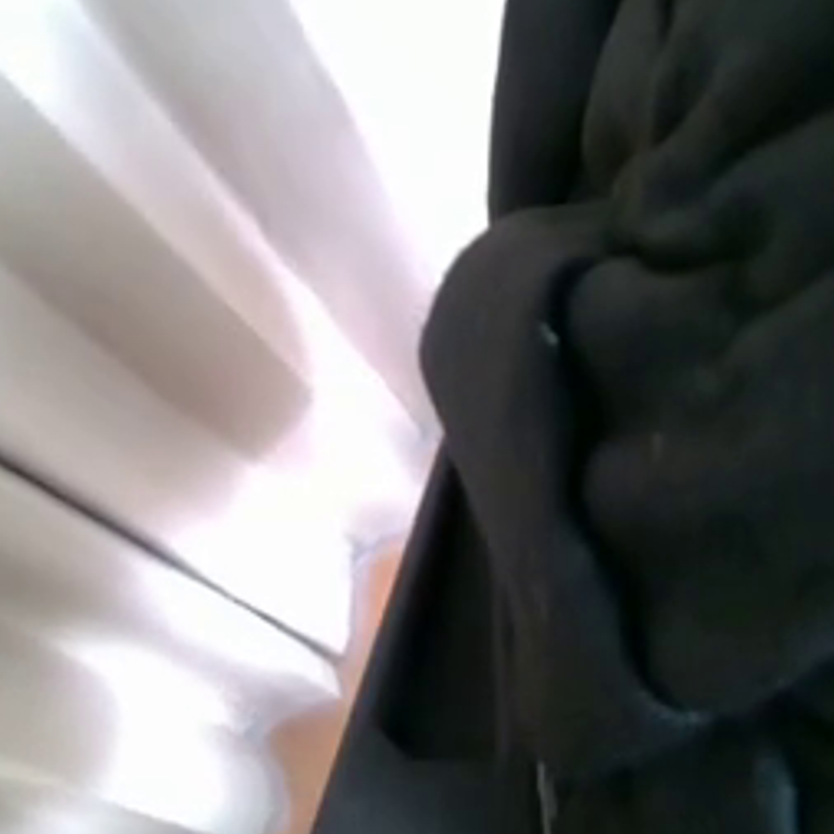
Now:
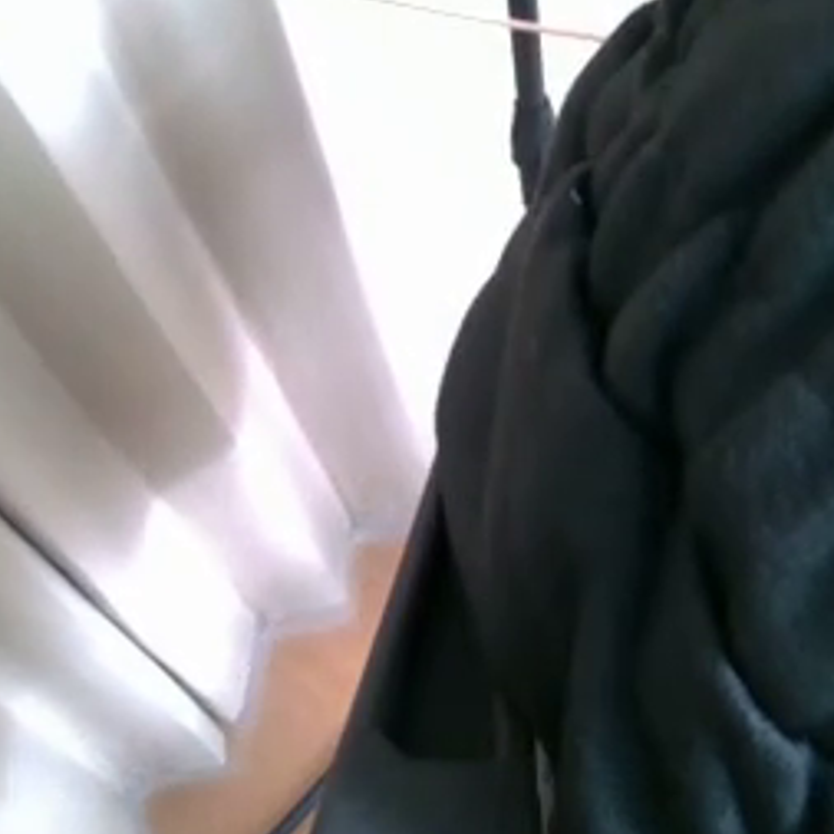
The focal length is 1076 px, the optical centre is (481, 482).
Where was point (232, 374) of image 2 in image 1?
[282, 308]
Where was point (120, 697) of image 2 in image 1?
[221, 649]
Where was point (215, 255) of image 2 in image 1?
[243, 185]
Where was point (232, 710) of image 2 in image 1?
[337, 641]
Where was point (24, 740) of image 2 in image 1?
[142, 703]
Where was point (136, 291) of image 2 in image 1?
[166, 243]
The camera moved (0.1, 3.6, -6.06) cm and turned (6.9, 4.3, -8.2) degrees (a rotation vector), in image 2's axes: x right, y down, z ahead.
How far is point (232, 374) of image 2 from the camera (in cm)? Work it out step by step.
In image 1: (282, 308)
Lens distortion: small
Without the rotation = (282, 308) rotated by (-6.9, -4.3, 8.2) degrees = (219, 405)
Parallax in y = 405 - 374 = 31 px
Pixels from centre = 405 - 482 = -77 px
Depth = (focal length × move down - pixels from centre × move ahead) / parallax = (1076 × 3.6 - (-77) × (-6.06)) / 31 = (3873.6 - 466.62) / 31 = 3406.98 / 31 = 109.9 cm
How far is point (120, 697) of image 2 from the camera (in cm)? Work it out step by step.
In image 1: (221, 649)
Lens distortion: small
Without the rotation = (221, 649) rotated by (-6.9, -4.3, 8.2) degrees = (94, 743)
Parallax in y = 743 - 697 = 46 px
Pixels from centre = 743 - 482 = 261 px
Depth = (focal length × move down - pixels from centre × move ahead) / parallax = (1076 × 3.6 - 261 × (-6.06)) / 46 = (3873.6 - (-1581.66)) / 46 = 5455.26 / 46 = 118.6 cm
